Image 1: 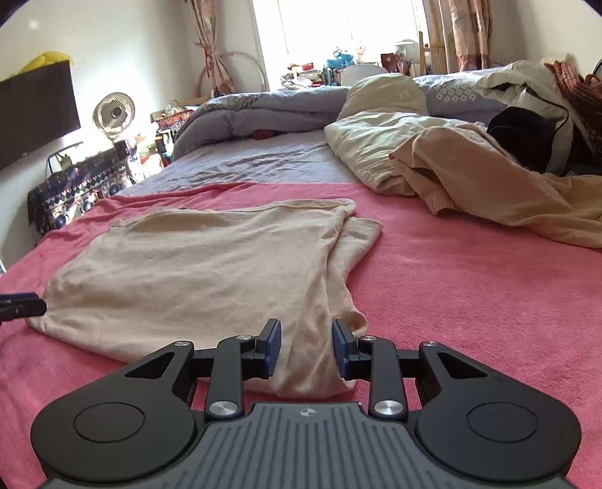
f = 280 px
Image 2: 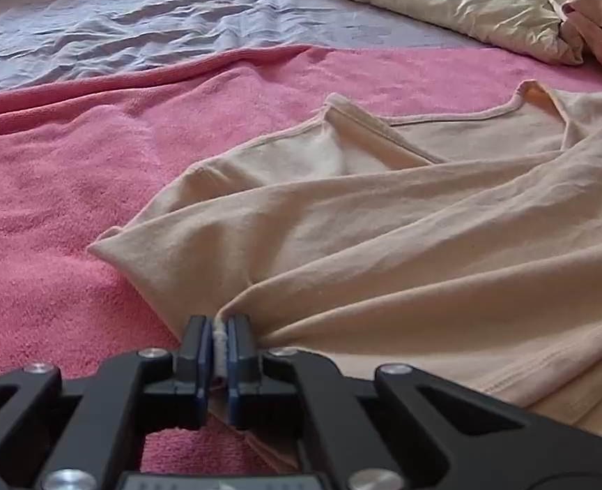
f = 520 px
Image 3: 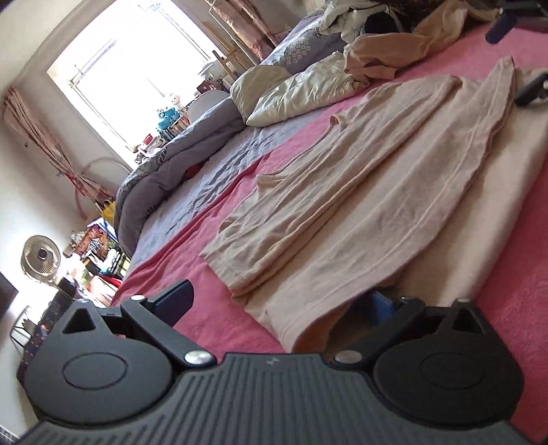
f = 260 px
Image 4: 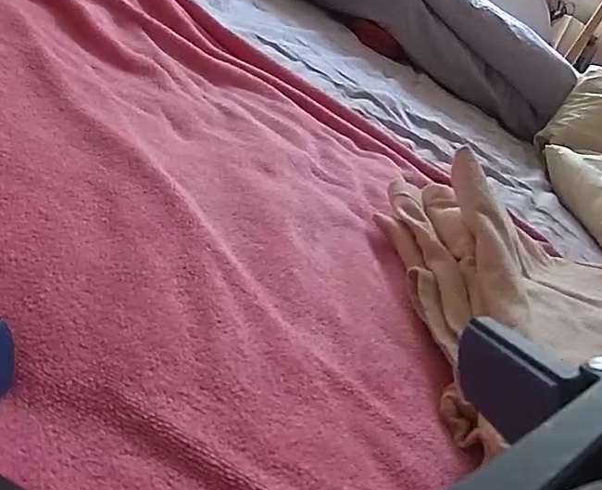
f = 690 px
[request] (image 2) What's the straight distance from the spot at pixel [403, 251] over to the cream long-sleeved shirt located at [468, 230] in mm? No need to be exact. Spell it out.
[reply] Thirty-three millimetres
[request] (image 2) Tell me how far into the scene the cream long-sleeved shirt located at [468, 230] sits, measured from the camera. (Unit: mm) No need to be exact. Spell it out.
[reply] One hundred eighty-nine millimetres
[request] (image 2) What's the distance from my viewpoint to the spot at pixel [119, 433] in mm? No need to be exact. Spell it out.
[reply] Seventy millimetres
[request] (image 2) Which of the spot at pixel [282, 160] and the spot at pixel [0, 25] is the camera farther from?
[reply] The spot at pixel [0, 25]
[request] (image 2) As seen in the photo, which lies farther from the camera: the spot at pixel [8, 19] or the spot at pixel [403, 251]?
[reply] The spot at pixel [8, 19]
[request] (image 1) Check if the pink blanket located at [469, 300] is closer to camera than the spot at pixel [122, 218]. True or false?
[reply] True
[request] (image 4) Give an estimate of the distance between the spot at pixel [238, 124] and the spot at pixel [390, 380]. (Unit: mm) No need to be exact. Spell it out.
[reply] One hundred ninety millimetres
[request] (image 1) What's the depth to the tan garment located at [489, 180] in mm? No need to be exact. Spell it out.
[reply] Two hundred seventy-three millimetres
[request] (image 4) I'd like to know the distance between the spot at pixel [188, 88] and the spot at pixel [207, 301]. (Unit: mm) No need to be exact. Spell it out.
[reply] Two hundred seven millimetres
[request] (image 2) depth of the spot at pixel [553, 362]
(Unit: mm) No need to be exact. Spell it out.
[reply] One hundred thirty-six millimetres
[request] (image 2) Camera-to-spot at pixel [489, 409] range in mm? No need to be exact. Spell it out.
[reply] Eighty-one millimetres
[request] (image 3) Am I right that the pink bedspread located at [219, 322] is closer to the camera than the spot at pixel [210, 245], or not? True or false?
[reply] True
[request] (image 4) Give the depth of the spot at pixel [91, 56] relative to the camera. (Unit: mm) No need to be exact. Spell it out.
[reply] Three hundred thirty-two millimetres
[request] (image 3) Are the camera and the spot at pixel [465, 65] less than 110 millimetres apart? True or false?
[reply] False
